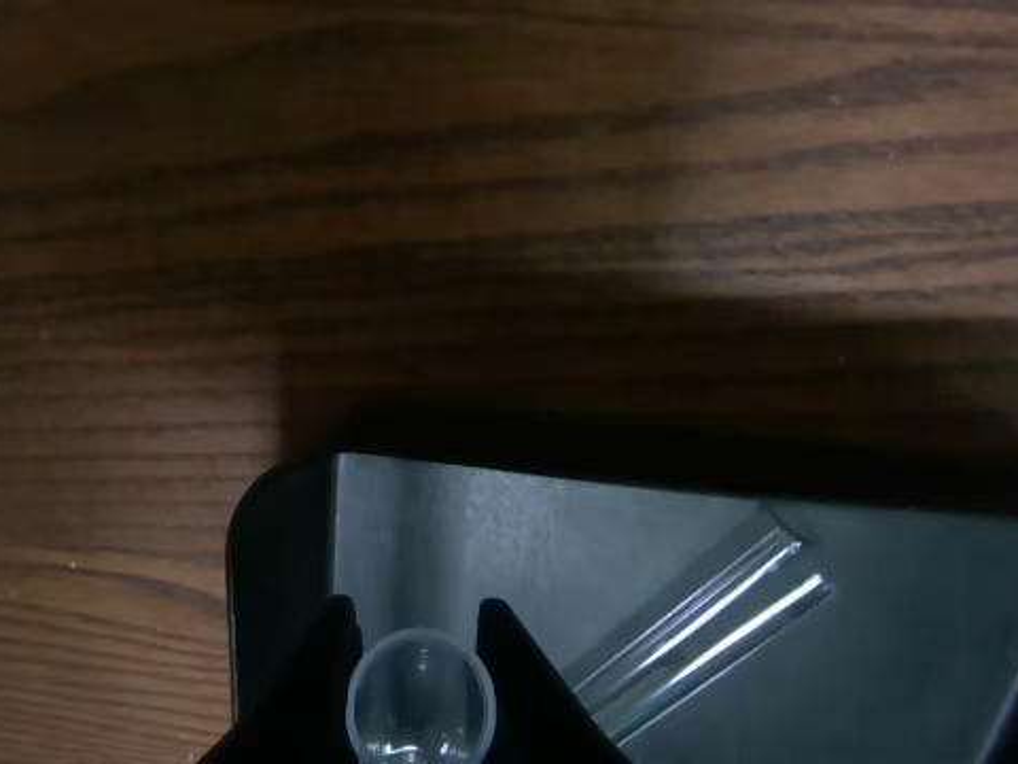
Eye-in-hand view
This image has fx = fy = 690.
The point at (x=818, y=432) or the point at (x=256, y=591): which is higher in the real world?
the point at (x=256, y=591)
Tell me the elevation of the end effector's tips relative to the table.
61 mm
